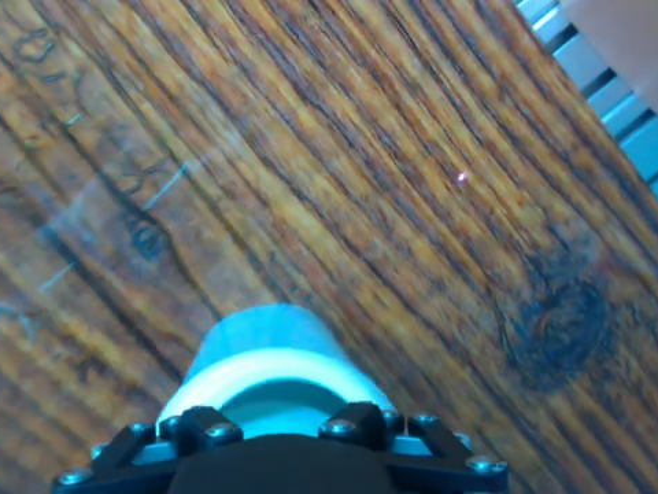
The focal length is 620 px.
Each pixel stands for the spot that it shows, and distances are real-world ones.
The estimated distance from the spot at <88, 382> to the spot at <130, 155> is 6 inches.
The distance between the camera and the spot at <533, 140> comes out to 17 inches.
Seen from the camera, the spot at <130, 155> lies at a depth of 16 inches.
The z-distance from the camera to the spot at <11, 474> is 17 inches.
